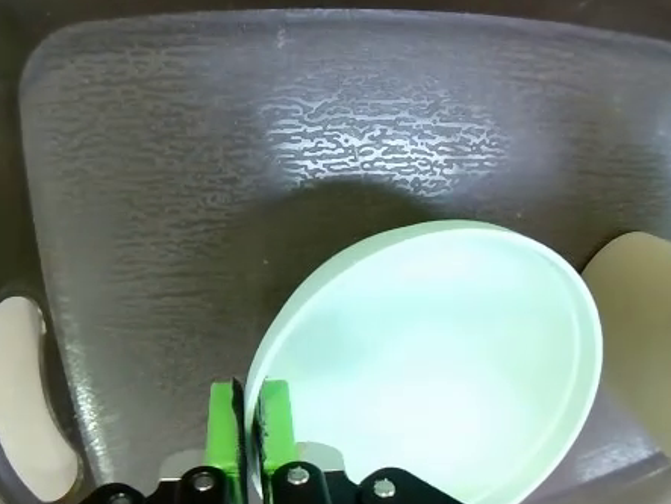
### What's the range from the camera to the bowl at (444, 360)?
180 millimeters

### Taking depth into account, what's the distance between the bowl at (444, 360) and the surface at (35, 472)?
156 millimeters

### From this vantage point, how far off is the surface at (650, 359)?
171 millimeters

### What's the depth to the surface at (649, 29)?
189 millimeters

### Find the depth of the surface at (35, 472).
174 millimeters

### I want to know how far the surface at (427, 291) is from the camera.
168 millimeters

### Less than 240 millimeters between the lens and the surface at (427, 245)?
yes

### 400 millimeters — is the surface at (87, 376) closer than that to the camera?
yes

